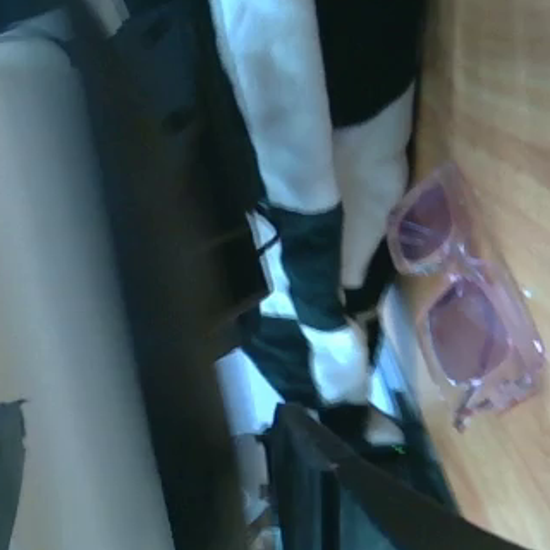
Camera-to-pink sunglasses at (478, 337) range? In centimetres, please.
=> 30.5 cm, roughly.
